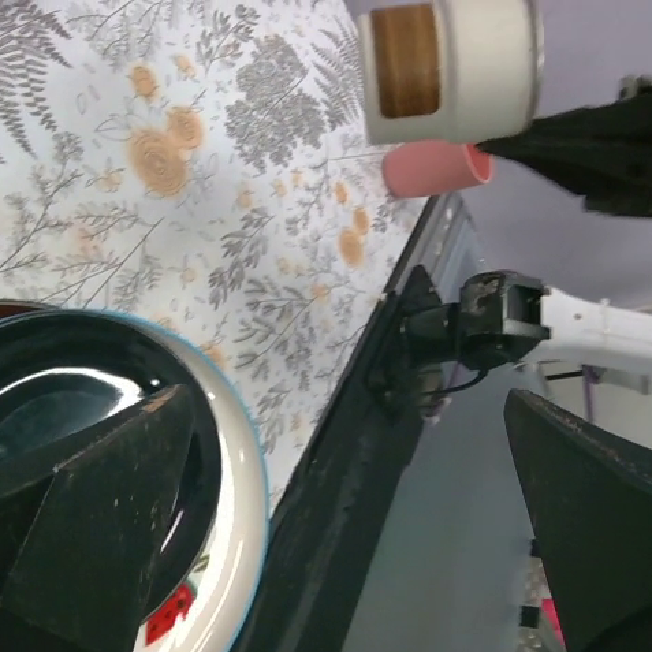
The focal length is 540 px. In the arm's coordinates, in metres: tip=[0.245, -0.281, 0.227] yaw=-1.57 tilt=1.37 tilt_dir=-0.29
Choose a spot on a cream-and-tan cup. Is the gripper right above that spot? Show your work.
Cream-and-tan cup: at (450, 67)
Spot straight below the gripper: (10, 448)
Offset right in the picture ≈ 0.067 m
Offset up in the picture ≈ 0.171 m
Picture right, in the arm's axes = (cos(yaw), sin(yaw)) = (cos(-1.57), sin(-1.57)) = (0.001, -1.000)
Picture up, in the arm's axes = (-sin(yaw), cos(yaw)) = (1.000, 0.001)
Move = offset right × picture right + offset up × picture up = 0.067 × (0.001, -1.000) + 0.171 × (1.000, 0.001) = (0.171, -0.067) m
New position = tip + move = (0.245, -0.281) + (0.171, -0.067) = (0.416, -0.348) m
Length of the move = √(0.171² + (-0.067)²) = 0.184 m
Lined up (within 0.02 m)? 0.184 ≥ 0.02, so no
